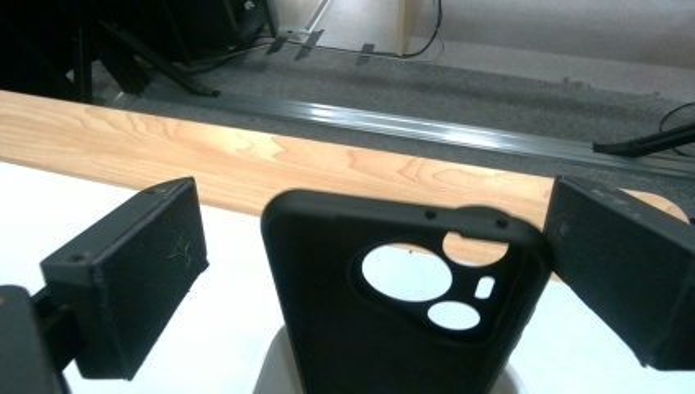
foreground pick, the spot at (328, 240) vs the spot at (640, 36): spot at (328, 240)
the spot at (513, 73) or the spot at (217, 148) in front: spot at (217, 148)
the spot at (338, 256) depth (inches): 3.7
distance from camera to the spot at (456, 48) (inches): 58.0
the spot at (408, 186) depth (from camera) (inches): 12.3
